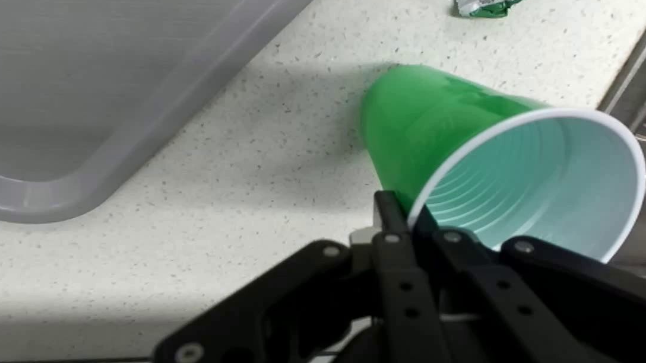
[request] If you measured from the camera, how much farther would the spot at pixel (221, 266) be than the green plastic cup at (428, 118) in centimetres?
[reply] 16.4 centimeters
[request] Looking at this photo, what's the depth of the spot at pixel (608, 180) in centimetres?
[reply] 16.2 centimeters
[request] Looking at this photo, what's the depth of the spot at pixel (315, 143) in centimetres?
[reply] 27.7 centimeters
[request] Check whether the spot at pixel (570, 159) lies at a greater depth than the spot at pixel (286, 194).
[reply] no
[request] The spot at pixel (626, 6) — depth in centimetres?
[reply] 25.4 centimeters
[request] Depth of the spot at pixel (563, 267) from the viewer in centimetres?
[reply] 11.1 centimeters
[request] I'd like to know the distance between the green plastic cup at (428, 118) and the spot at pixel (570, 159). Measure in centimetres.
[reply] 6.2 centimeters
